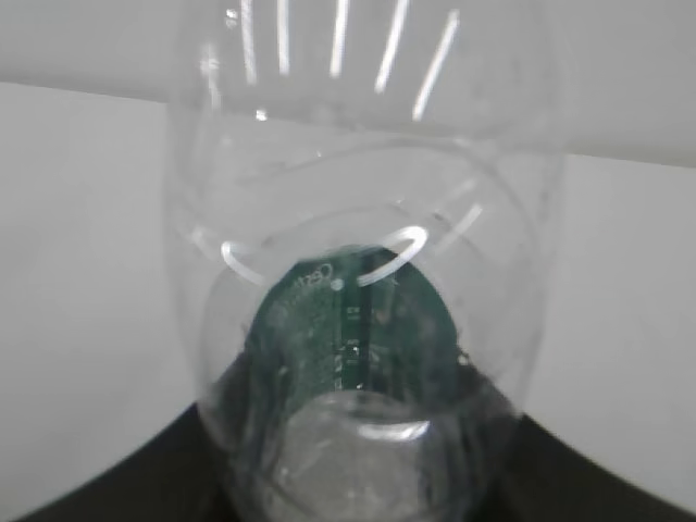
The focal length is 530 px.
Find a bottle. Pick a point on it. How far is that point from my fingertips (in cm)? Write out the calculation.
Where the fingertips would meet: pixel (345, 353), depth ~ 12.1 cm
Bottle: pixel (363, 182), depth ~ 33.0 cm
Forward = object depth - fingertip depth = 33.0 - 12.1 = 20.9 cm
Right of the fingertips ~ 0.9 cm
Down from the fingertips ~ -6.2 cm
Straight-line distance = sqrt(forward**2 + right**2 + down**2) = sqrt(20.9**2 + 0.9**2 + (-6.2)**2) = 21.8 cm
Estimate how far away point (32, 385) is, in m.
0.201
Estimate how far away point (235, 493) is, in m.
0.078
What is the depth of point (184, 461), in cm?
7.2
